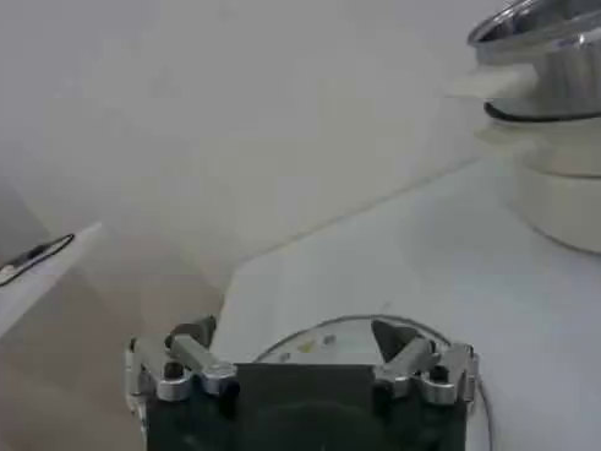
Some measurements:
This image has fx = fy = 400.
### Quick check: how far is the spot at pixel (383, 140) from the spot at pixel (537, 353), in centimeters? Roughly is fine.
~43cm

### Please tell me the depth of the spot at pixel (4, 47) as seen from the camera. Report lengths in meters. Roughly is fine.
0.62m from the camera.

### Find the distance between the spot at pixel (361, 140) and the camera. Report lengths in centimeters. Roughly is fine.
68cm, roughly.

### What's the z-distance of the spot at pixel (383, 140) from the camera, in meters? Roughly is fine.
Somewhere near 0.68m.

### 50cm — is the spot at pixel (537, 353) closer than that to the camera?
yes

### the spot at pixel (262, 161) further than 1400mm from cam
no

